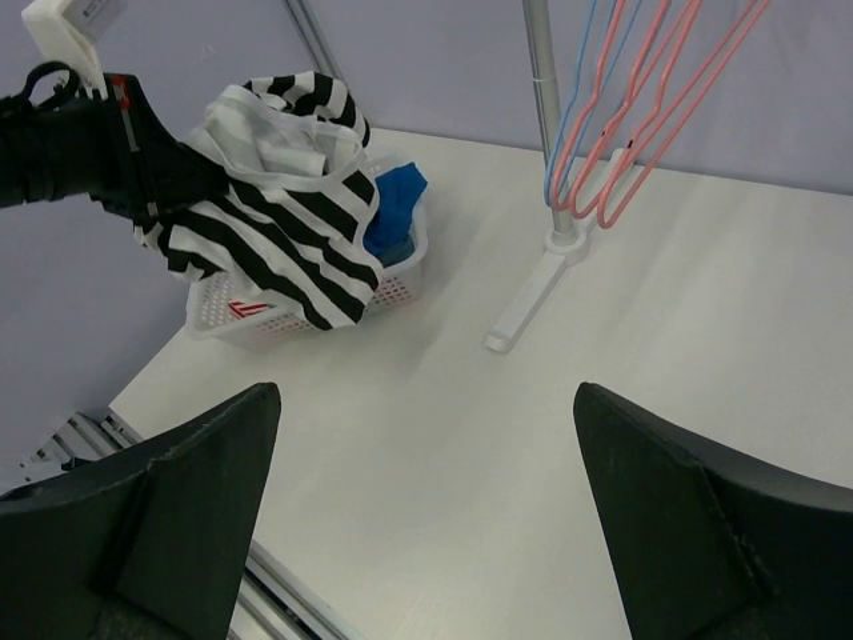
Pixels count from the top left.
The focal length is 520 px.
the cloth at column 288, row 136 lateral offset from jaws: 12 centimeters left
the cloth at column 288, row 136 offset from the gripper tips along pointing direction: 33 centimeters
